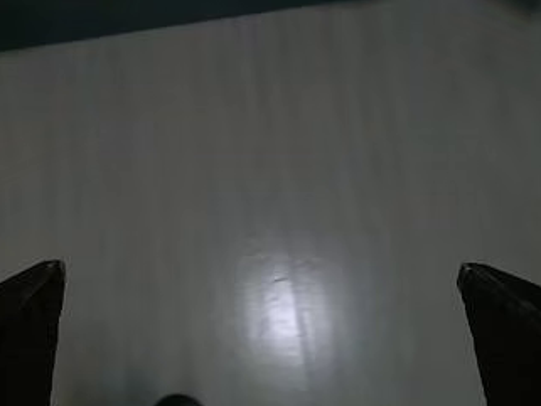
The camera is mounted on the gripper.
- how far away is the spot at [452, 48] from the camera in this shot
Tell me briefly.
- About 77.2 cm.
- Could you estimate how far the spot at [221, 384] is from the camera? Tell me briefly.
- Somewhere near 67.9 cm.
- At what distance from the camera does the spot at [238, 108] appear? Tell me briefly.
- Depth: 74.2 cm.
